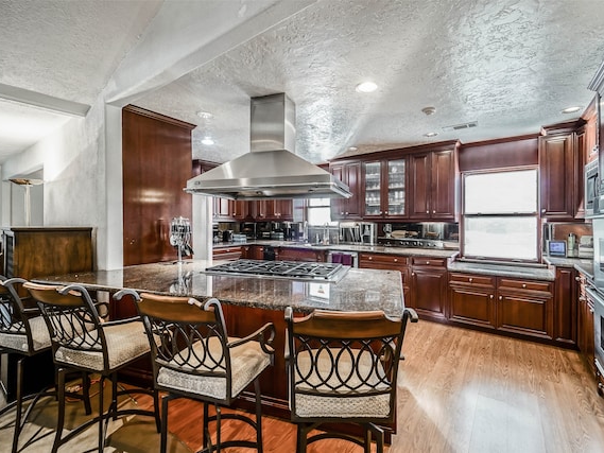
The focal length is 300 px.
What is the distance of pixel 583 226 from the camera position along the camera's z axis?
3.42m

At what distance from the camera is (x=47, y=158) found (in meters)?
3.79

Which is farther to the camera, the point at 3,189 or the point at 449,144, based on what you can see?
the point at 3,189

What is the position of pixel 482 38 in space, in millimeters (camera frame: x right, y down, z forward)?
(1114, -1158, 1823)

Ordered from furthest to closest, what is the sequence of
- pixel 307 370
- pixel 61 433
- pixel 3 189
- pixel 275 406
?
1. pixel 3 189
2. pixel 275 406
3. pixel 61 433
4. pixel 307 370

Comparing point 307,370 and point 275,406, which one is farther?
point 275,406

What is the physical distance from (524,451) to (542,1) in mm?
2482

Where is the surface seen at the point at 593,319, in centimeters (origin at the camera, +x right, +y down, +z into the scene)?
(229, 73, 230)

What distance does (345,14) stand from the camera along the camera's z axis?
1.64m

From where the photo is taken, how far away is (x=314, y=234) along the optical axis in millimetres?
6019

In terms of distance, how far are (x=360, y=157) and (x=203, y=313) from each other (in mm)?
4320

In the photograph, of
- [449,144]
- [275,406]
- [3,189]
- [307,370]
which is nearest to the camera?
[307,370]

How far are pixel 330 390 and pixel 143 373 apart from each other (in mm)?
1944

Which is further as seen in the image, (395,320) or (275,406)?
(275,406)

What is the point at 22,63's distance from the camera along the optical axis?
2.30 metres

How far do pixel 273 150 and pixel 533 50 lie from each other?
6.44ft

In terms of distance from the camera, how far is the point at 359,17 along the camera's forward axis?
5.45 ft

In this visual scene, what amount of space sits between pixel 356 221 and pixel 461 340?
95.6 inches

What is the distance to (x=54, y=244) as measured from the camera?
2.64m

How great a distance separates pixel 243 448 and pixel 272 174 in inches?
72.5

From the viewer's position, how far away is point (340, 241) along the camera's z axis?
565cm

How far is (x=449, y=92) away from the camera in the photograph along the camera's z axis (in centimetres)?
260

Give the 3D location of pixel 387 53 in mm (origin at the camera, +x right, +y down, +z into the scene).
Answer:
(581, -1165, 2004)
